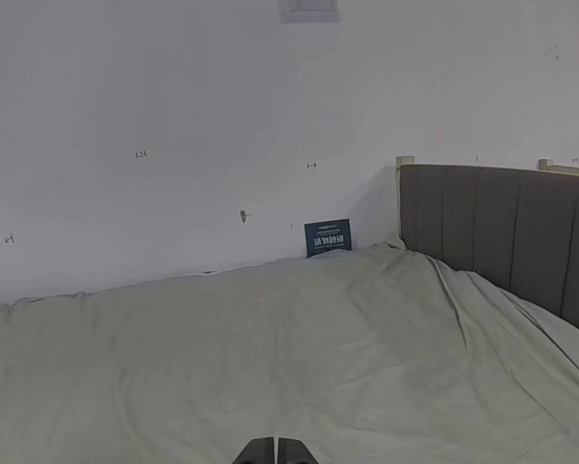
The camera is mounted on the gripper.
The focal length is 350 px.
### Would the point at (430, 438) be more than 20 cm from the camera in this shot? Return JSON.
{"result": true}

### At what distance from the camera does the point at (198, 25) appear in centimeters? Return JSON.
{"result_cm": 113.6}

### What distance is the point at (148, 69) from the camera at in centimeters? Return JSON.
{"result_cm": 113.9}

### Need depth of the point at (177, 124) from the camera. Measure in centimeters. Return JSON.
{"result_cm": 119.0}

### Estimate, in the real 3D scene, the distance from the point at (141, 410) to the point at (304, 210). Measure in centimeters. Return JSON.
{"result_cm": 95.7}

